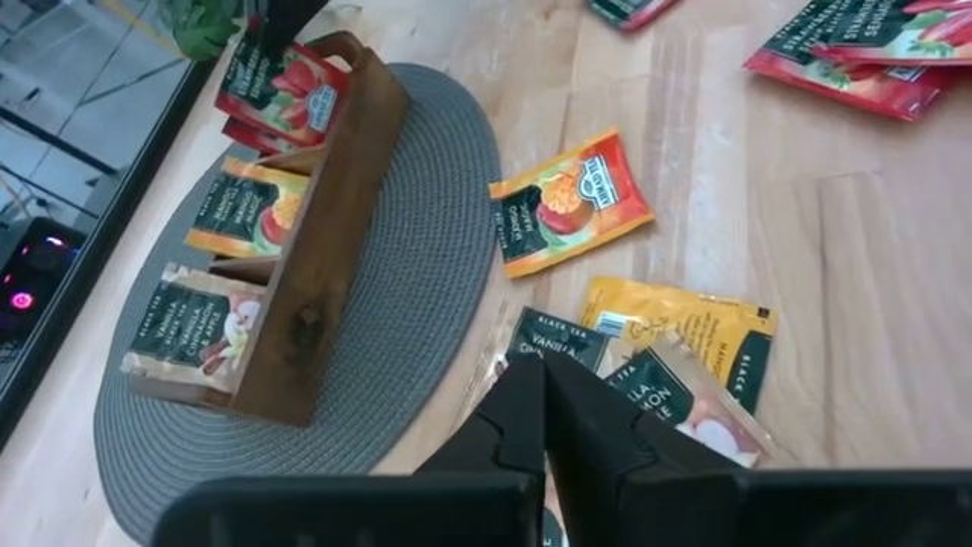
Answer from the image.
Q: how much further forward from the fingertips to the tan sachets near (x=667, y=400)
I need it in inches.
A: 2.2 inches.
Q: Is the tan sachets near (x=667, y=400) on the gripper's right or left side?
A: Right.
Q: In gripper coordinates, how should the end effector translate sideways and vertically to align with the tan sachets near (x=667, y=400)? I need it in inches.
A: Right: 2.1 inches and down: 1.8 inches.
